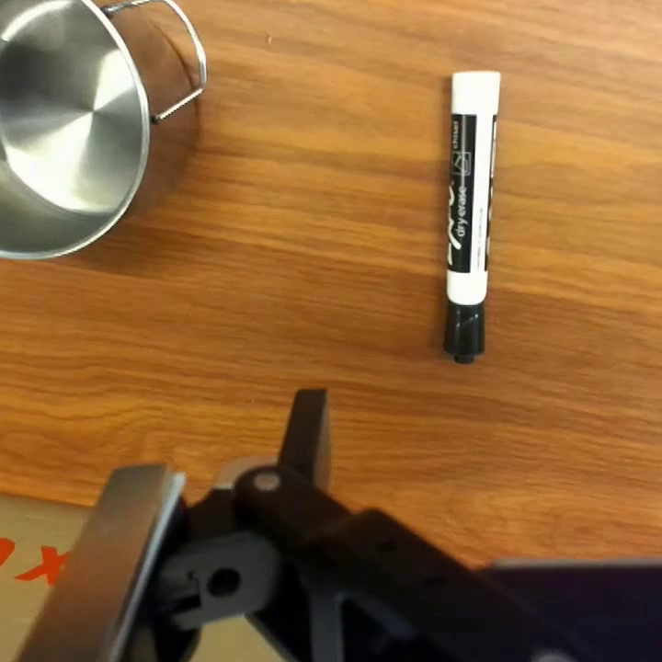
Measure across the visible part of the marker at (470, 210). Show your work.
Actual size ≈ 12.2 cm
Endpoints: (464, 363), (476, 72)
Apparent size = √((476 − 464)² + (363 − 72)²) = 291 px
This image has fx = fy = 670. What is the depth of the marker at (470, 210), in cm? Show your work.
Depth = focal length × actual size ÷ apparent size = 670 × 12.2 ÷ 291 = 28.1 cm
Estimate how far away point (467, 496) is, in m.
0.34
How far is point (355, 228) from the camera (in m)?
0.30
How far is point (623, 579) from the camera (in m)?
0.10
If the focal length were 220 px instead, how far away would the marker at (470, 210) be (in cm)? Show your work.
Depth = focal length × actual size ÷ apparent size = 220 × 12.2 ÷ 291 = 9.2 cm
